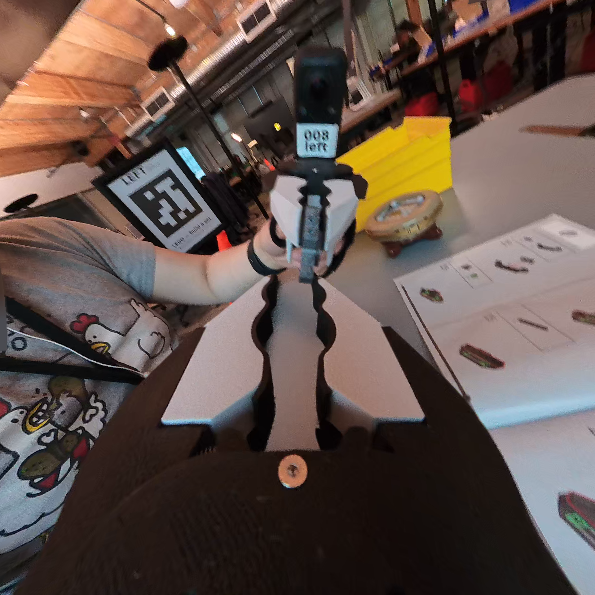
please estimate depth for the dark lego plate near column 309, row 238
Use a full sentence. From where the picture was taken, the dark lego plate near column 309, row 238 is about 0.144m away.
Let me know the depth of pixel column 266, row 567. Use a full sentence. The range from the camera to pixel column 266, row 567 is 0.039m.
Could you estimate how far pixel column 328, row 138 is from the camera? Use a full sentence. Pixel column 328, row 138 is at a depth of 0.242m.
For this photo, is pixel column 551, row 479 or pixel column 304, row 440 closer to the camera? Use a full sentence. Measured from the camera, the closer of pixel column 551, row 479 and pixel column 304, row 440 is pixel column 551, row 479.
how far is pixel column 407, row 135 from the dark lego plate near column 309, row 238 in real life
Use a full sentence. The real-world distance between the dark lego plate near column 309, row 238 and pixel column 407, row 135 is approximately 0.562m.
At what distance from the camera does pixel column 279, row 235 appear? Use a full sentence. In this image, the depth of pixel column 279, row 235 is roughly 0.245m.
